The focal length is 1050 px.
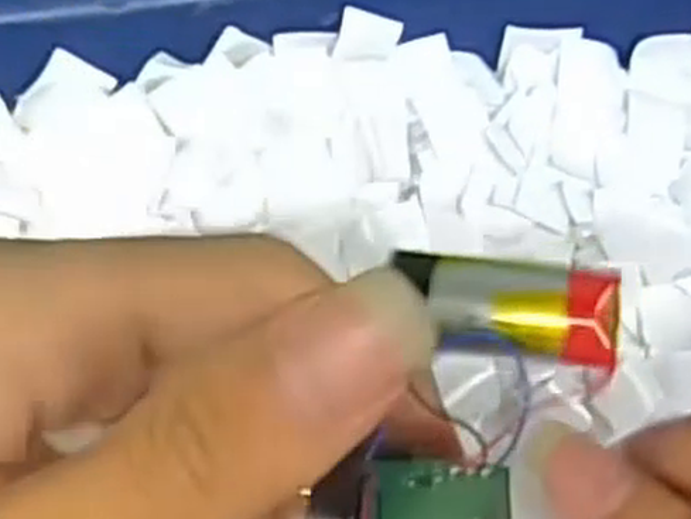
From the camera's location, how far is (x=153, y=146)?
0.26 meters

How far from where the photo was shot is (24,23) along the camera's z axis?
0.25 m

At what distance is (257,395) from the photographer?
4.78 inches

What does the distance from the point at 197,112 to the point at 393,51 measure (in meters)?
0.05

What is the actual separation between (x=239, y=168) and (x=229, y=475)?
13.9 cm

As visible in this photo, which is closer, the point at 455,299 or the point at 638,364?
the point at 455,299

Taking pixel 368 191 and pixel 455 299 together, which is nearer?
pixel 455 299

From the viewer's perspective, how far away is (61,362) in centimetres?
13.5

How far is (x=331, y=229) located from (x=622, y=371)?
0.08 meters

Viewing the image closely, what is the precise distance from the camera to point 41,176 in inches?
10.43

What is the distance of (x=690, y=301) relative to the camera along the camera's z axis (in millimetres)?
259

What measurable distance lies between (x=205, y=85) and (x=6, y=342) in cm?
13.8

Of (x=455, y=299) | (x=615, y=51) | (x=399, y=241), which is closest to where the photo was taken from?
(x=455, y=299)

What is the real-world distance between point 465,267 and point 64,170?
13.5cm

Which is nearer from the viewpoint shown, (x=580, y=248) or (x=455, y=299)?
(x=455, y=299)

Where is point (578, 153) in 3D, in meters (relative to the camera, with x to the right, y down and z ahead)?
(0.059, -0.027, 0.264)

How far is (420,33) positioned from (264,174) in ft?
0.17

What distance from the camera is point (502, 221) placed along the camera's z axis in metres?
0.26

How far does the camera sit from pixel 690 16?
270mm

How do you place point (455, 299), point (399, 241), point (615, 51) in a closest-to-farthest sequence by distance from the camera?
point (455, 299) < point (399, 241) < point (615, 51)

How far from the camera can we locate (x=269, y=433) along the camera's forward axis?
12.0 cm

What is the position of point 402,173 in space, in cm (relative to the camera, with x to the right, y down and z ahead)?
(1.4, -2.0, 25.5)

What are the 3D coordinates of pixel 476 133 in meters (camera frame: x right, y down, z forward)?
(0.032, -0.030, 0.258)
